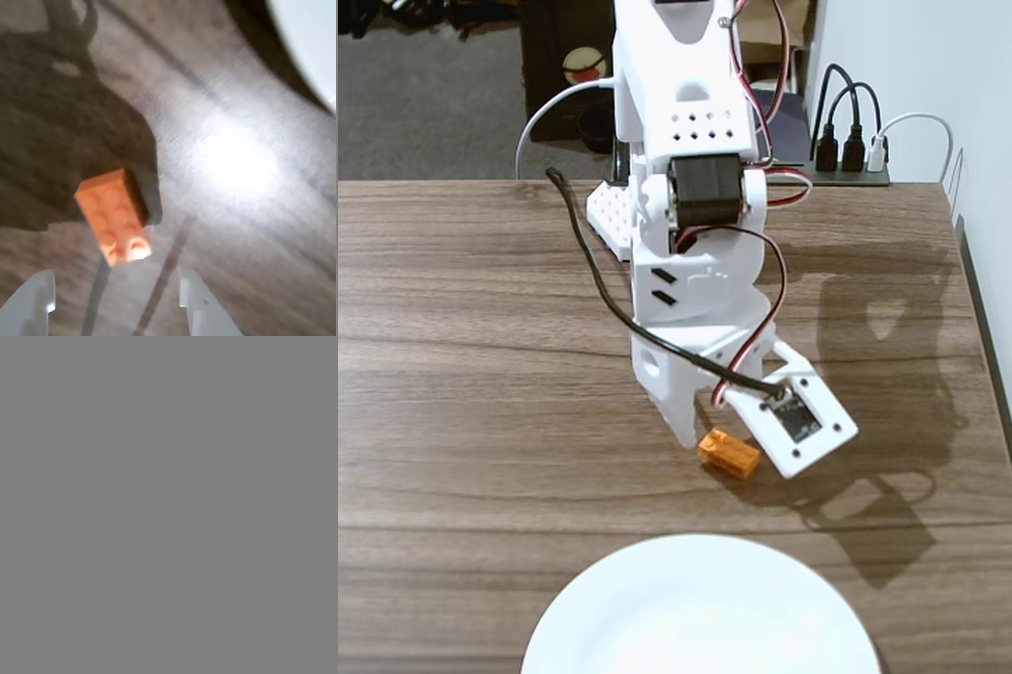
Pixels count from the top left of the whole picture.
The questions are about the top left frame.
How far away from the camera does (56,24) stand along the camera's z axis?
0.075 meters

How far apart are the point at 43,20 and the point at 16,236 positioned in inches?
3.13

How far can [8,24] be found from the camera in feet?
0.238

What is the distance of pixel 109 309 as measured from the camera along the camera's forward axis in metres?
0.113

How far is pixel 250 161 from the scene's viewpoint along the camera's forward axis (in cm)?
10.0

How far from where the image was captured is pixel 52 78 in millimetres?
79

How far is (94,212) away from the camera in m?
0.082

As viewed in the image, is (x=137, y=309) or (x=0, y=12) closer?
(x=0, y=12)

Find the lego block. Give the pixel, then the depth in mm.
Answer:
(113, 216), 84 mm

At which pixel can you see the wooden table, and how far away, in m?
(270, 232), 0.113 m

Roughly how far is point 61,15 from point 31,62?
1.7 centimetres

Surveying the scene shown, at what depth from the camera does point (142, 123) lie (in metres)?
0.088

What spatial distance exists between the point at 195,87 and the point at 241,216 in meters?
0.058

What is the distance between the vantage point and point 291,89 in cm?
9.3

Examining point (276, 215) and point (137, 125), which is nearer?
point (137, 125)

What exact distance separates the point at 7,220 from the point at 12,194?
1.2cm

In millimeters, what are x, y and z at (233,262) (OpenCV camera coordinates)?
(31, 45, 116)

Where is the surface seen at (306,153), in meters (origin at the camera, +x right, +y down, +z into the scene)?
(0.054, -0.006, 0.102)
